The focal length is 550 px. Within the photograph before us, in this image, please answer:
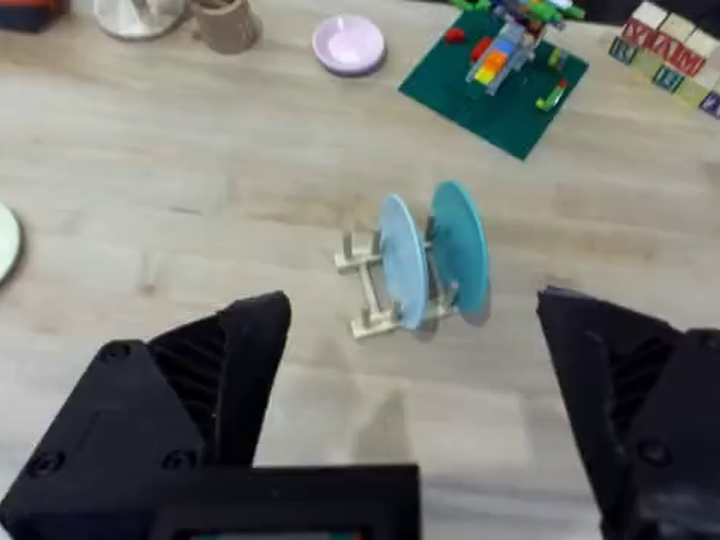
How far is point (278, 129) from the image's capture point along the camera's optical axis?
1.924 feet

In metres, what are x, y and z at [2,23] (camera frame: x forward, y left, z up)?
(0.633, 0.389, 0.271)

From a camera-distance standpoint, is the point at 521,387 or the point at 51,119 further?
the point at 51,119

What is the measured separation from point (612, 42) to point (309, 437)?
552mm

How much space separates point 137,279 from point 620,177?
49.1 cm

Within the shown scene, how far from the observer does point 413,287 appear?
0.435 metres

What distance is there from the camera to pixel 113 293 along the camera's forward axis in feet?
1.725

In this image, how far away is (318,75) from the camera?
24.07 inches

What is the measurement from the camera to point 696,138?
571mm

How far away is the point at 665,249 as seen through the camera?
1.721ft

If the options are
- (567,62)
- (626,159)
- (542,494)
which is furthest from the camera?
(567,62)

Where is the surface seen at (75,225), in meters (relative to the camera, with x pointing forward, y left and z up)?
(0.552, 0.271, 0.043)

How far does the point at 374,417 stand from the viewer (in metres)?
0.477

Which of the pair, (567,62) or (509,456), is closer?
(509,456)

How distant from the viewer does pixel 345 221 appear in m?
0.546

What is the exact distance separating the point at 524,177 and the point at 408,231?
20.5cm

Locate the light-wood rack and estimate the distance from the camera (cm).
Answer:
[369,285], 50.9 cm

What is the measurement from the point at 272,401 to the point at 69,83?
41.2 centimetres
